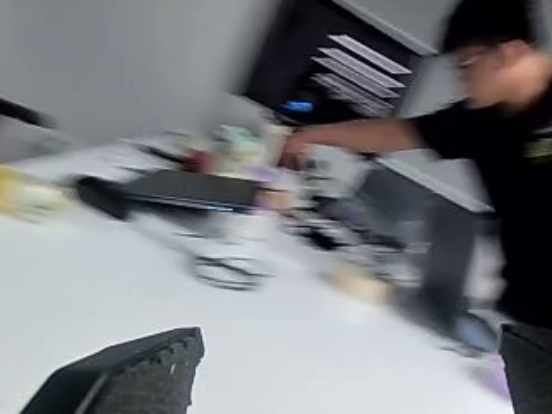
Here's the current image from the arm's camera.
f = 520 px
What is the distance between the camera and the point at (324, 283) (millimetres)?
911mm

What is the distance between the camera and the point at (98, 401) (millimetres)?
65mm

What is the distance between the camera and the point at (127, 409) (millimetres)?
70mm

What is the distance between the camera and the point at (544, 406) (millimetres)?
75mm

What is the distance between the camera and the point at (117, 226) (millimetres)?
721mm

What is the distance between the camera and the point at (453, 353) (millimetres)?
855mm

